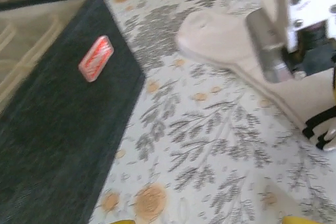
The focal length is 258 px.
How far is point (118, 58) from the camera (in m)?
0.259
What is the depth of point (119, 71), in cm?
26.1
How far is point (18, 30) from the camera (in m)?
0.267
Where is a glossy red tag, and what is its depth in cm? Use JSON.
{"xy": [95, 57], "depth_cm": 22.7}
